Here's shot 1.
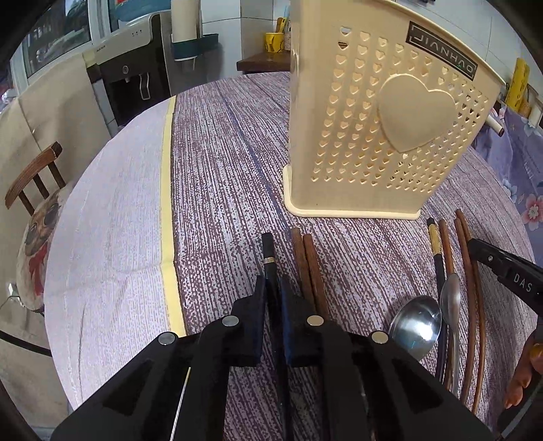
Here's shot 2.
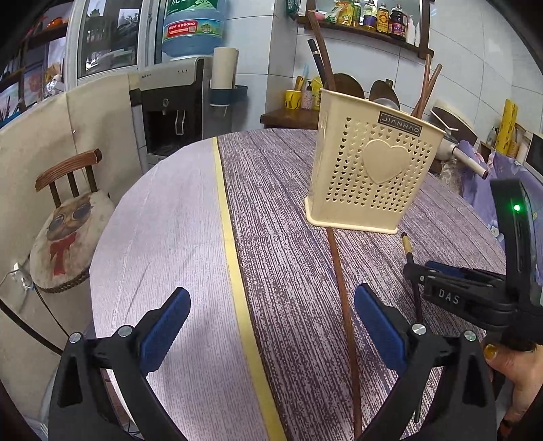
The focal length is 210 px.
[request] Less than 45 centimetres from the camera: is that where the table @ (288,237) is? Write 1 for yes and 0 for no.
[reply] 1
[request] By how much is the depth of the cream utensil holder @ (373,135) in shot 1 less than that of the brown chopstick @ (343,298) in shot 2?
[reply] 7.5 centimetres
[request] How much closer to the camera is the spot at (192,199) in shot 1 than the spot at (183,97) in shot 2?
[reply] 41.7 centimetres
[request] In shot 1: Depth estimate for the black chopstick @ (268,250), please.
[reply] 13.7 centimetres
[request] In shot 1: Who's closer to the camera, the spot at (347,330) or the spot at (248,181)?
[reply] The spot at (347,330)
